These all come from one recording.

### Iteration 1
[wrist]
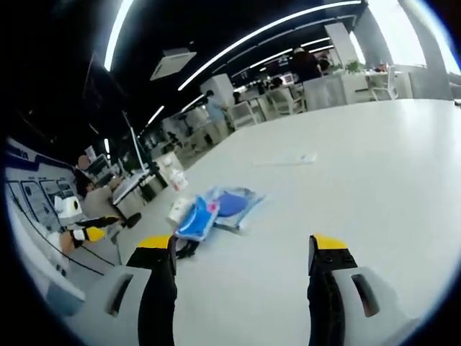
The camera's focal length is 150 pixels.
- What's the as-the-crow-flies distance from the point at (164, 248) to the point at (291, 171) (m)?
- 0.391 meters

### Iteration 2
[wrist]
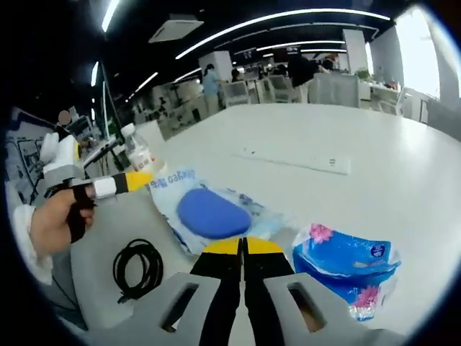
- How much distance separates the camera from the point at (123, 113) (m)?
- 3.612 meters
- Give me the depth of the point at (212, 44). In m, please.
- 4.028 meters
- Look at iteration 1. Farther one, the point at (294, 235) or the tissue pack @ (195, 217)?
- the tissue pack @ (195, 217)

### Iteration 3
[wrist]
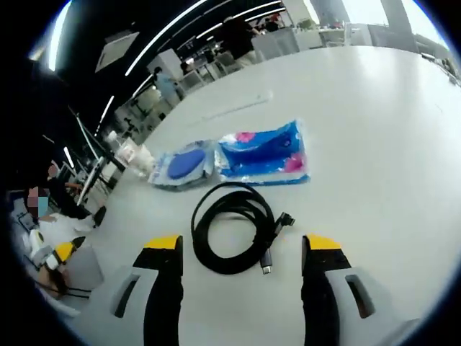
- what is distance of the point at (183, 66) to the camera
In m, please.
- 2.482 meters
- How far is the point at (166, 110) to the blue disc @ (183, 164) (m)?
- 4.594 meters
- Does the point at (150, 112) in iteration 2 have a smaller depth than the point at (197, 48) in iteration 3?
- no
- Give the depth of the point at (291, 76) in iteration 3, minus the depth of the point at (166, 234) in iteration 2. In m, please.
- 0.181 meters
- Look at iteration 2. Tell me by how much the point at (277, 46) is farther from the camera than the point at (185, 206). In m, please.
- 3.693 meters
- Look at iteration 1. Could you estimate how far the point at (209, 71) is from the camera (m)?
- 4.988 meters
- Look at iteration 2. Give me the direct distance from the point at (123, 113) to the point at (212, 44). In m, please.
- 3.810 meters
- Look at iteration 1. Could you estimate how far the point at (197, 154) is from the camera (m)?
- 4.699 meters
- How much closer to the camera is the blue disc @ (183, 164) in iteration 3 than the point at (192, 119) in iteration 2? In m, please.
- 4.234 meters
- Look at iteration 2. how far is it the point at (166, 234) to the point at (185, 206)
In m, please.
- 0.064 meters
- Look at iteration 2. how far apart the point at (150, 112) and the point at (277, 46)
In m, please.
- 4.925 meters
